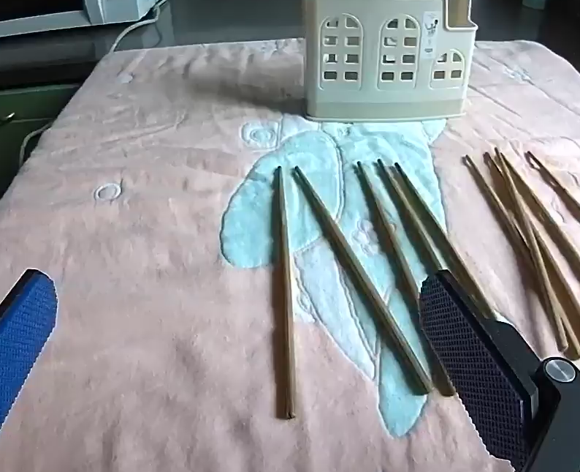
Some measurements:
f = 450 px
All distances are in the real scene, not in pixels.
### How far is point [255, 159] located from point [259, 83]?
Roughly 18.3 centimeters.

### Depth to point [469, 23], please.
Approximately 43.4 centimeters.

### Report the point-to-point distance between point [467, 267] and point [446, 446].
That's roughly 13.8 centimeters.

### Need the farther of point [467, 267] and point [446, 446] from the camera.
My answer is point [467, 267].

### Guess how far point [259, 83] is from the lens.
55.6 centimeters from the camera.

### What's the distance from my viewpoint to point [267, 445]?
Depth: 22.8 centimeters.

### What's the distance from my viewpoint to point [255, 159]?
Around 42.1 centimeters.

